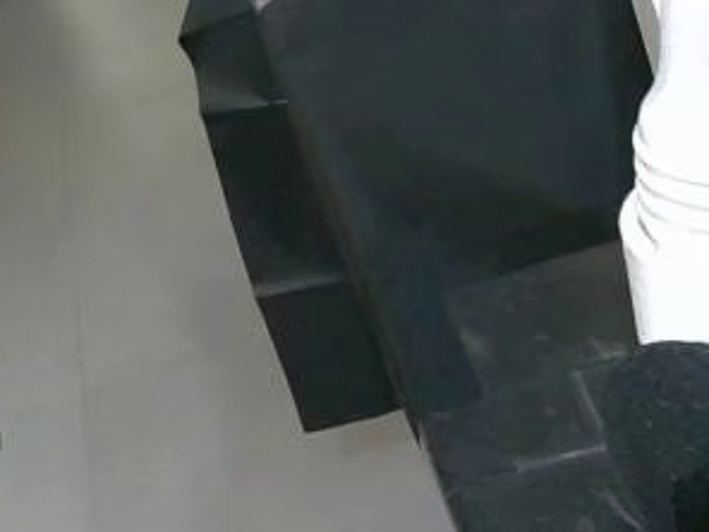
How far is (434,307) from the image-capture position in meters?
0.281

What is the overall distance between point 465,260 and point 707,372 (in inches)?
8.06

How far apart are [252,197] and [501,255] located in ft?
1.890

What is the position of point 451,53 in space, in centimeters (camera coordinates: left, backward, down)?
(-3.9, -40.5, -8.5)

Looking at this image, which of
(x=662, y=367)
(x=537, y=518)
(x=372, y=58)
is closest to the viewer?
(x=662, y=367)

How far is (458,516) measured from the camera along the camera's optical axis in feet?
0.730

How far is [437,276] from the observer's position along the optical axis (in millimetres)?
292

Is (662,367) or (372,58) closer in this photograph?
(662,367)

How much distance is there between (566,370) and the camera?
25.0 cm

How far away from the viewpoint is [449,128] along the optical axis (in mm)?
360

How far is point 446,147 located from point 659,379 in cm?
25.9

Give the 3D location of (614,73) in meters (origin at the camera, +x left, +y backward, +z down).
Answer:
(-0.092, -0.364, -0.069)

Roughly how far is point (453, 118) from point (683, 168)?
0.162 meters

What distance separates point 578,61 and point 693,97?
0.179 metres

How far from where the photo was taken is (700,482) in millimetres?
84

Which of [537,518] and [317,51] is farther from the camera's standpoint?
[317,51]

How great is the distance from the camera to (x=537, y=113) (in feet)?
1.160

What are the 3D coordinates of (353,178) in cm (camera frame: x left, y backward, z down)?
(0.1, -34.9, -3.1)

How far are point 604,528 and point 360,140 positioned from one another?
0.639 feet

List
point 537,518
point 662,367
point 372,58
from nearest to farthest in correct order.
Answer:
1. point 662,367
2. point 537,518
3. point 372,58

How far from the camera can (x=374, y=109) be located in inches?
15.16

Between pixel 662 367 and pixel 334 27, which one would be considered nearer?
pixel 662 367

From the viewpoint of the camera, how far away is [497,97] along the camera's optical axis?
370 mm
